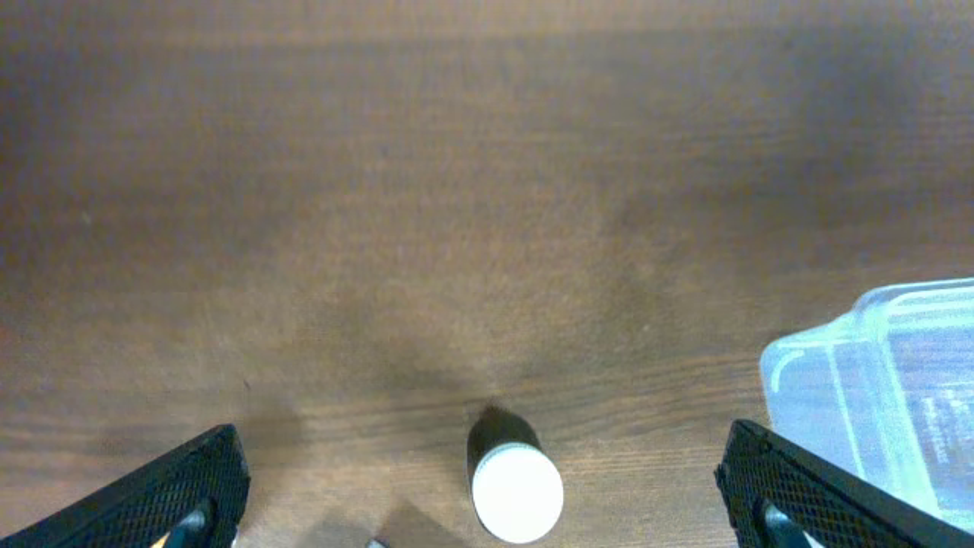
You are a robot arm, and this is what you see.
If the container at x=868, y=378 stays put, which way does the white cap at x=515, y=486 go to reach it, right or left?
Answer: right
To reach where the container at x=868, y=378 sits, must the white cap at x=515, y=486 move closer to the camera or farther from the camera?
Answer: farther
